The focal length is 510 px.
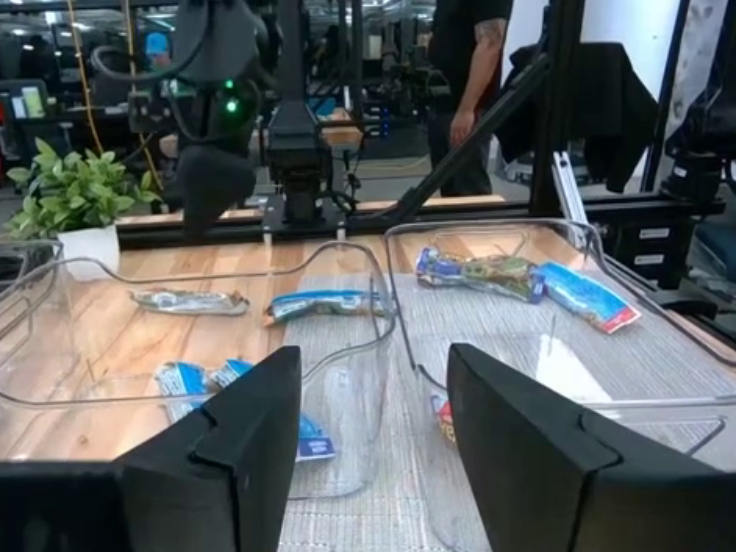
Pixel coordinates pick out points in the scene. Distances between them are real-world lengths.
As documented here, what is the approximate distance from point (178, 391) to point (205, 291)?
22.6 cm

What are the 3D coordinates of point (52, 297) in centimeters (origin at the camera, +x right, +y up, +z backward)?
(-36.4, -2.5, -55.5)

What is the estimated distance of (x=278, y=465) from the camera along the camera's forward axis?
0.081 metres

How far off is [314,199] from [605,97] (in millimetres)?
2403

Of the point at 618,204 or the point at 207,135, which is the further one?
the point at 618,204

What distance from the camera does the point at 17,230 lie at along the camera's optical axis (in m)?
0.571

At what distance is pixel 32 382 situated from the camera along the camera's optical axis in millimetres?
414

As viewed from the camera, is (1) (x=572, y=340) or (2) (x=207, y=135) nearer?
(2) (x=207, y=135)

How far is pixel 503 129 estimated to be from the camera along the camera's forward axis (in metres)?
0.844

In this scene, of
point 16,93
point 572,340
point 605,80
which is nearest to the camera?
point 572,340

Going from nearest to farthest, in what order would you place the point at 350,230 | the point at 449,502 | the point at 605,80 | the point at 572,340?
the point at 449,502 → the point at 572,340 → the point at 350,230 → the point at 605,80

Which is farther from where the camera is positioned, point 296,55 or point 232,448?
point 296,55

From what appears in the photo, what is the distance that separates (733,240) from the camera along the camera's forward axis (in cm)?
189.1

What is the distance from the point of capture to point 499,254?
0.690 m

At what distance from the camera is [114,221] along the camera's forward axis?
60.1 cm

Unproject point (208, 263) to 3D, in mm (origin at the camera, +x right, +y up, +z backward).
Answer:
(-215, 17, -666)

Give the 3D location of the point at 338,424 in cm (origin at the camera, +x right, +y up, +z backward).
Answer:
(-2.3, -10.9, -36.9)

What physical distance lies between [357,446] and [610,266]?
43.3 centimetres

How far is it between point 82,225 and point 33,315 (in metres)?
0.119

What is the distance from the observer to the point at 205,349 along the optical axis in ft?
1.518

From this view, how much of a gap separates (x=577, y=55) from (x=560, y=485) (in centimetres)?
77.4

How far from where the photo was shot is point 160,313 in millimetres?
531

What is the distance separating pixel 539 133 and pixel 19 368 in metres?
0.712
